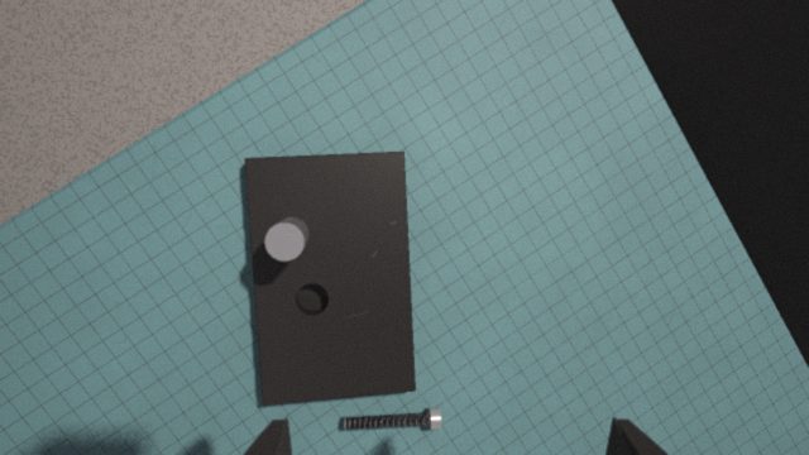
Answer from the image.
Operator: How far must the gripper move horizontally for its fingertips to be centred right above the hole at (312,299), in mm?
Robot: 38
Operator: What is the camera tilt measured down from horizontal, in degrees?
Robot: 81
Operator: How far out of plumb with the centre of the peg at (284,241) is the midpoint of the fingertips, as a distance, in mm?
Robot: 58
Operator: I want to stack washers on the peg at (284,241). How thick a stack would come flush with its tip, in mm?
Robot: 29
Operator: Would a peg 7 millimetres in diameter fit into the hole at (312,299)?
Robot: yes
